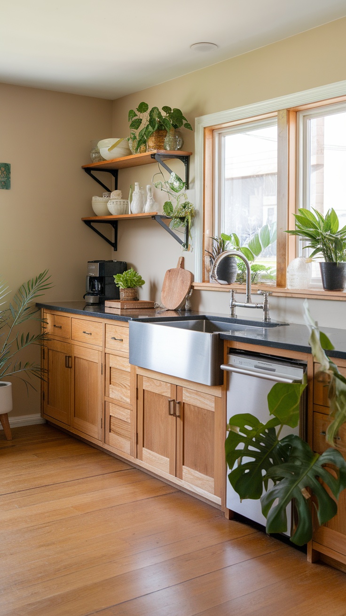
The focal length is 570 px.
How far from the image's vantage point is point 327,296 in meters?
2.88

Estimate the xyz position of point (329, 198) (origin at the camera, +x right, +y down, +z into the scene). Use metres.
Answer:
(0.83, -0.58, 3.04)

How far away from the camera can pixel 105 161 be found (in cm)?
420

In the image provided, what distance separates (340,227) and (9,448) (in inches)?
98.4

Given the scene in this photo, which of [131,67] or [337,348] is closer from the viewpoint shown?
[337,348]

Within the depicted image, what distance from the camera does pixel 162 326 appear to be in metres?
2.93

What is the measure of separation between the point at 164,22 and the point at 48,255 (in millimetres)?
2039

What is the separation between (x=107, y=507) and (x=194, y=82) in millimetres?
2674

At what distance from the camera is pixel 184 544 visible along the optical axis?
8.02 feet

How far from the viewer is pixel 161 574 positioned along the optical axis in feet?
7.22

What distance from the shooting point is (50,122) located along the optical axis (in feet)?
14.3

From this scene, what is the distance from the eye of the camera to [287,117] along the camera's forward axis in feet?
10.3

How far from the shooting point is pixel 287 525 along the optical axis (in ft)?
7.18

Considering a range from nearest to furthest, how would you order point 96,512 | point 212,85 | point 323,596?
1. point 323,596
2. point 96,512
3. point 212,85

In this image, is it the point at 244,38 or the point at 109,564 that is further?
the point at 244,38

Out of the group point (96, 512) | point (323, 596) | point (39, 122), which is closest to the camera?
point (323, 596)

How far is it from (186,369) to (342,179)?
50.5 inches

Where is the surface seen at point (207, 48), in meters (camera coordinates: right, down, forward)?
(0.20, -1.51, 3.31)

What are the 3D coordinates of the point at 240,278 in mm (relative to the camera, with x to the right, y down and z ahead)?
(416, -181, 3525)

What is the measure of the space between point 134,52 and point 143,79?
53 cm

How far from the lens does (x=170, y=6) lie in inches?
109

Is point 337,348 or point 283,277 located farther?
point 283,277

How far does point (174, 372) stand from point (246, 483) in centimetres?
78
